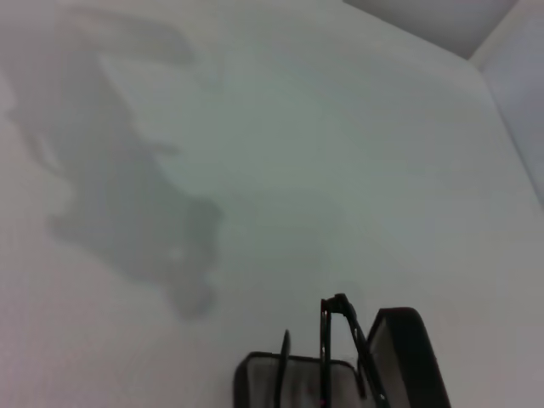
Prompt: What's the as-the-crow-flies distance from point column 114, row 339 to point column 99, row 325 in inches? Return JSON.
Response: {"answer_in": 0.4}

Prompt: How far would I have to move to get from point column 104, row 336 to point column 167, row 371 in a straight line in inches? Return JSON.
Response: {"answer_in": 1.6}

Prompt: how far point column 79, row 308 from point column 171, row 389
In inches, please. Return JSON.
Response: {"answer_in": 2.7}

